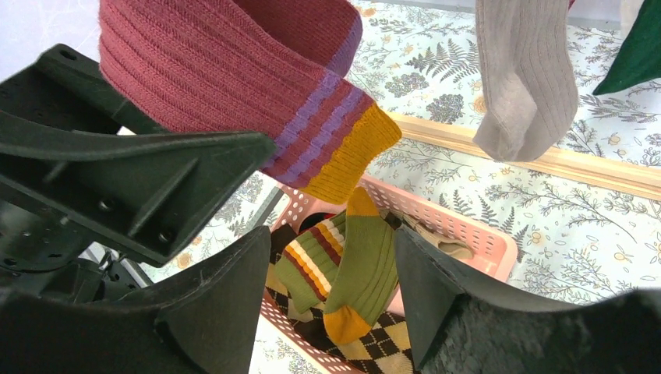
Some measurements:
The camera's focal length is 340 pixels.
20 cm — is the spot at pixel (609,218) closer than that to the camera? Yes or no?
no
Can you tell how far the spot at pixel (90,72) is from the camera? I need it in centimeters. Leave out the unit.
18.3
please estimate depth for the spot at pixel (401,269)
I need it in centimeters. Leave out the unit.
13.6
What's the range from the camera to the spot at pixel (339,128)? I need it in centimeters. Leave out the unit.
16.5
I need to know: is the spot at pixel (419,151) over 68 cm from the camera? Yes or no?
no
